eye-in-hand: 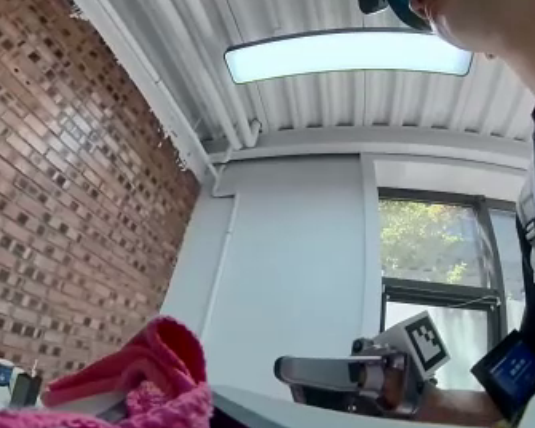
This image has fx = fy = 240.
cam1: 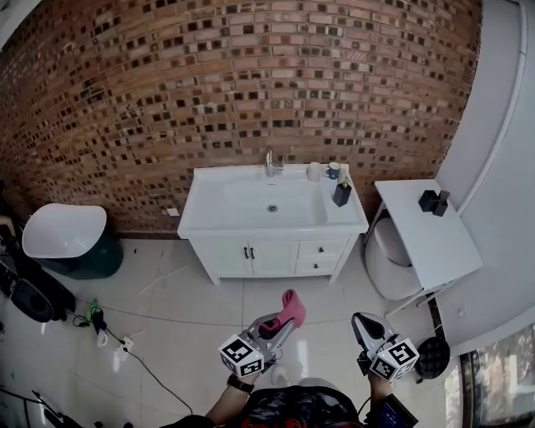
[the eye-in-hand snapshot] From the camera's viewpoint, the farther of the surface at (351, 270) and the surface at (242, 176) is the surface at (242, 176).
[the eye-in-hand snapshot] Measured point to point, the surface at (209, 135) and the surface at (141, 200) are 1.10 meters apart.
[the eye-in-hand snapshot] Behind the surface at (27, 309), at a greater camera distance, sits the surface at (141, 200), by 0.75 meters.
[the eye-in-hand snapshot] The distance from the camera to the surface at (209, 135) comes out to 2.21 meters.
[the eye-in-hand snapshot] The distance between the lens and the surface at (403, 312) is 1.48 meters.
